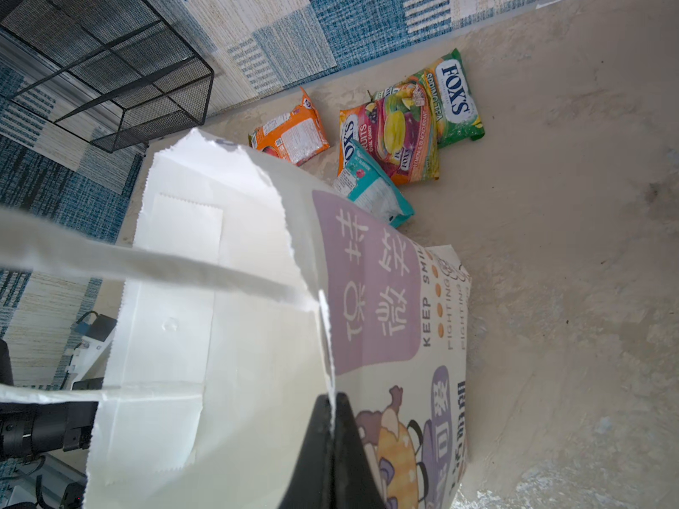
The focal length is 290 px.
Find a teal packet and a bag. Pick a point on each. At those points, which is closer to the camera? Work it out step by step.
Teal packet: pixel (365, 184), depth ≈ 37.4 cm
Bag: pixel (291, 138), depth ≈ 49.8 cm
Depths: 37.4 < 49.8
Answer: teal packet
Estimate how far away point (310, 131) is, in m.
0.488
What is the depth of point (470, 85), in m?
0.417
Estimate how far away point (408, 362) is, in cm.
14.0
